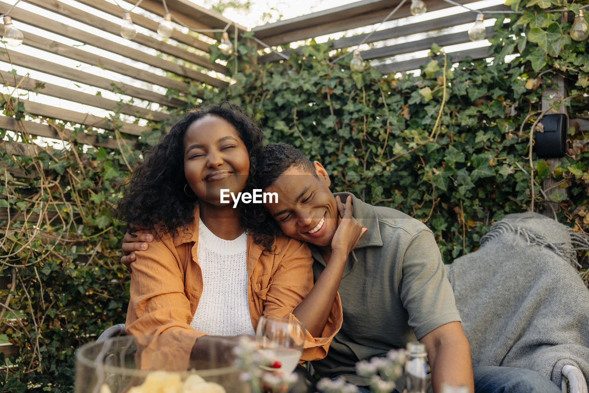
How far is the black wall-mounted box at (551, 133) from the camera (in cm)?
243.8
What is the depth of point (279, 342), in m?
0.824
